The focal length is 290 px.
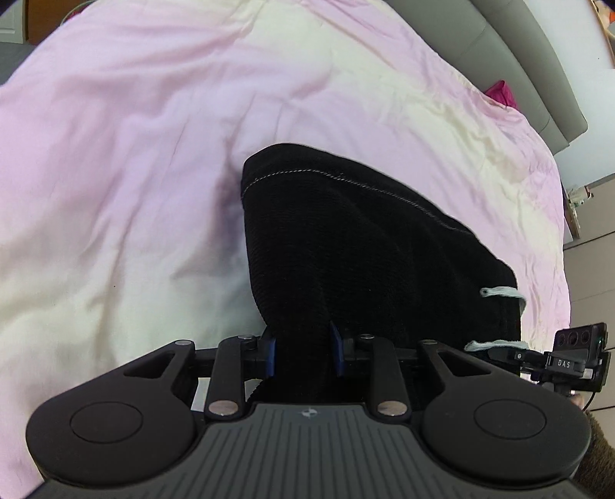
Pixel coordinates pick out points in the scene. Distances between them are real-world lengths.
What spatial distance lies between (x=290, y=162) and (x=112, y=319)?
0.479ft

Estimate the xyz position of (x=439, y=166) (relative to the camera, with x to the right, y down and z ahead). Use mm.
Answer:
(227, -154, 445)

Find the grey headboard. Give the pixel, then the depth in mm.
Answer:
(511, 58), 774 mm

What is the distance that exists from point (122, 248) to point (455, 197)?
49.6 cm

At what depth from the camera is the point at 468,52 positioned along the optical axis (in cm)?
77.9

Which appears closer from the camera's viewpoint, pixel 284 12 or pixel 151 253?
pixel 151 253

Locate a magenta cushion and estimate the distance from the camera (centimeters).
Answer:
(499,92), 84.5 centimeters

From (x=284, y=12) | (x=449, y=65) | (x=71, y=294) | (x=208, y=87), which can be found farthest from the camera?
(x=449, y=65)

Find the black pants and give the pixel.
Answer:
[346, 246]

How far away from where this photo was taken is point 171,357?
0.084 metres

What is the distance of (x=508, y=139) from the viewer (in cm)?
63.5

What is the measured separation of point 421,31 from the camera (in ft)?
2.409

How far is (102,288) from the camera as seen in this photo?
0.137m

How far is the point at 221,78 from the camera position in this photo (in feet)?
0.742

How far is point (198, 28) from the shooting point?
216 mm

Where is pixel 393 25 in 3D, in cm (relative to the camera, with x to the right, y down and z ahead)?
(21.4, -59.0, 53.4)

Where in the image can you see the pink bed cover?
[134, 134]

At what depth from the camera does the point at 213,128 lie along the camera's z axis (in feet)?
0.686

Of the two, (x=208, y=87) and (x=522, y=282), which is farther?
(x=522, y=282)

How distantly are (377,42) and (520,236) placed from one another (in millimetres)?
634

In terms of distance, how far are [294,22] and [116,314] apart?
1.506 feet
